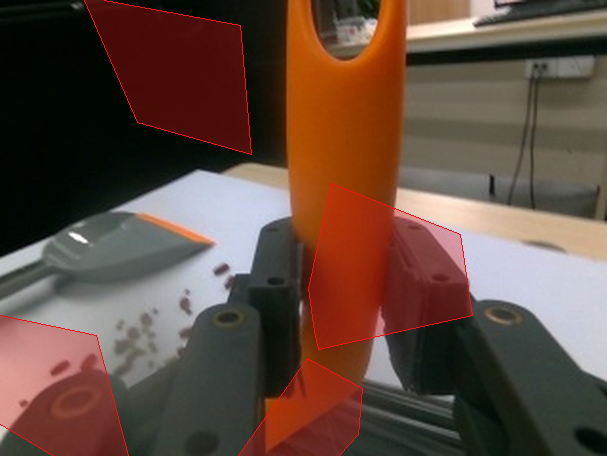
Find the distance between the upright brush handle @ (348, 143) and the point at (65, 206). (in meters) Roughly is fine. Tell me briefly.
The distance is about 1.32 meters.
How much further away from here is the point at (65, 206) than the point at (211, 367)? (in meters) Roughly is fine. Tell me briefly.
Around 1.14 meters, I think.
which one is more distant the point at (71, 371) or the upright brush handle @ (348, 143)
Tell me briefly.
I think the point at (71, 371).
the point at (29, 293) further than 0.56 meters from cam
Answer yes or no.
No
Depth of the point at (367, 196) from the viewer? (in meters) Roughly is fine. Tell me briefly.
The depth is 0.09 meters.
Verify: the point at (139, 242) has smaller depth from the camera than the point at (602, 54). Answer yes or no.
Yes
